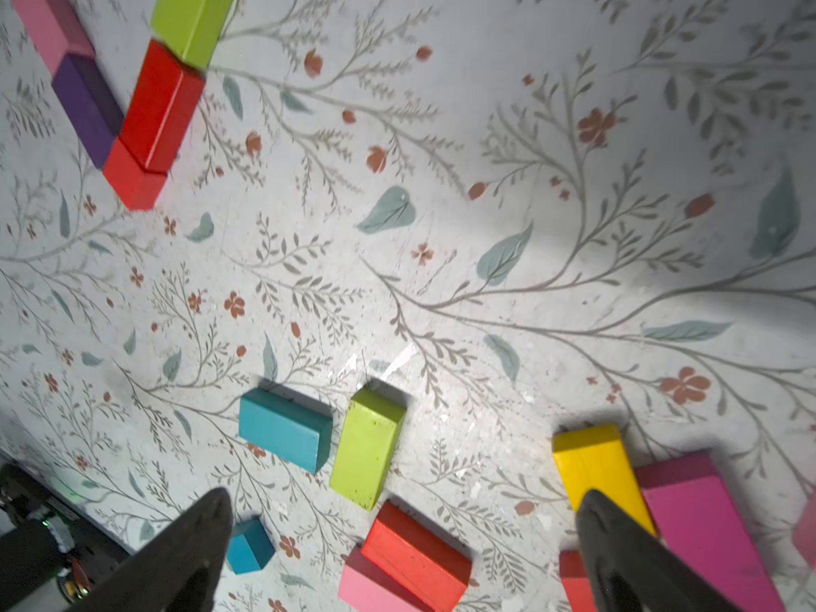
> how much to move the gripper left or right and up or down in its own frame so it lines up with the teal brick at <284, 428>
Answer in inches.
Left 3.0 in; down 2.7 in
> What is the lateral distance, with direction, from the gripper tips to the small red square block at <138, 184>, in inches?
Left 6.6 in
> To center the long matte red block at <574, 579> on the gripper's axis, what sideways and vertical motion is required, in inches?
Right 3.1 in; down 3.7 in
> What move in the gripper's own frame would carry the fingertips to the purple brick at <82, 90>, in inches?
Left 8.1 in; up 4.1 in; forward 7.4 in
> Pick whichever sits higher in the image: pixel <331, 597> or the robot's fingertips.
The robot's fingertips
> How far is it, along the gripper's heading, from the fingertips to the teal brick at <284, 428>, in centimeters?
9.8 cm
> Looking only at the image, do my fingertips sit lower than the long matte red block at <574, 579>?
No
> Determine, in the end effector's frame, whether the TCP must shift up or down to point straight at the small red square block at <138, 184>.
Up
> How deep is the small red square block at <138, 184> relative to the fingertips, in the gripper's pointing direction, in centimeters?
16.3 cm
